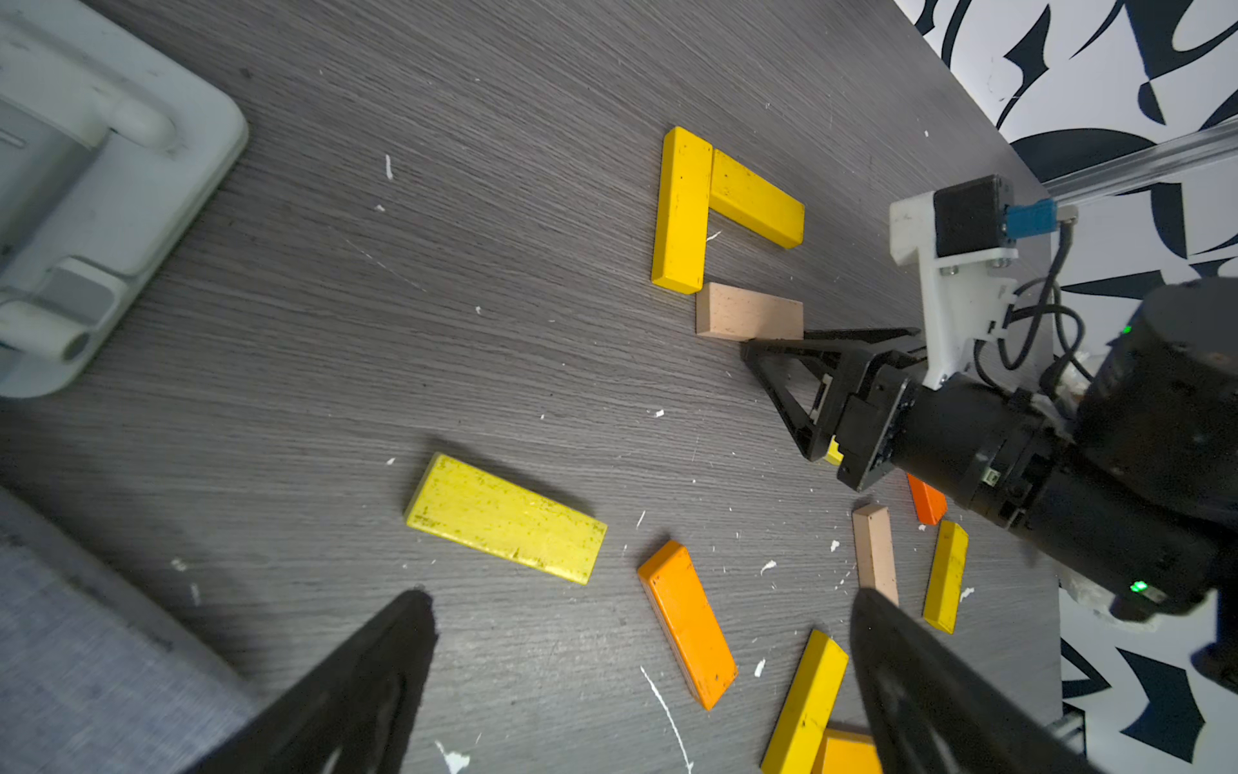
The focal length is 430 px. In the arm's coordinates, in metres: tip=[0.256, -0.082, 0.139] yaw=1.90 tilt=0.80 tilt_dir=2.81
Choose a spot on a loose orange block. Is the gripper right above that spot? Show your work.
Loose orange block: at (687, 624)
Going straight down, the gripper lands at: (494, 526)
Gap right in the picture ≈ 0.107 m
Gap up in the picture ≈ -0.060 m
Picture right, in the arm's axes = (cos(yaw), sin(yaw)) = (cos(1.90), sin(1.90)) = (-0.323, 0.946)
Picture up, in the arm's axes = (-sin(yaw), cos(yaw)) = (-0.946, -0.323)
Move = gap right * picture right + gap up * picture up = 0.107 * (-0.323, 0.946) + (-0.060) * (-0.946, -0.323) = (0.022, 0.121) m
Goal = tip + move = (0.256, -0.082) + (0.022, 0.121) = (0.278, 0.039) m
Distance to move = sqrt(0.022^2 + 0.121^2) = 0.123 m
Lined up (within 0.02 m)? 0.123 >= 0.02, so no
